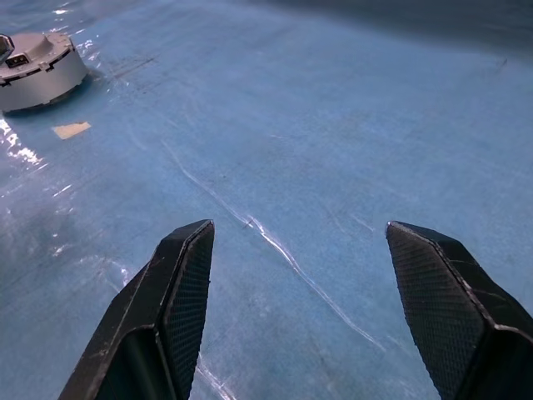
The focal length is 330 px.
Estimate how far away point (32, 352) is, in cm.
15.5
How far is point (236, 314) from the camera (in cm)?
15.4
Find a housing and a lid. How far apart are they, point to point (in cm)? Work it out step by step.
Housing: at (37, 80), depth ≈ 29.3 cm
Lid: at (32, 49), depth ≈ 29.3 cm
Gap in the image plane ≈ 2.8 cm
Depth gap = 29.3 − 29.3 = 0.0 cm
Distance = √(gap in the image plane² + depth gap²) = √(2.8² + 0.0²) = 2.8 cm
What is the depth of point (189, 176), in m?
0.217
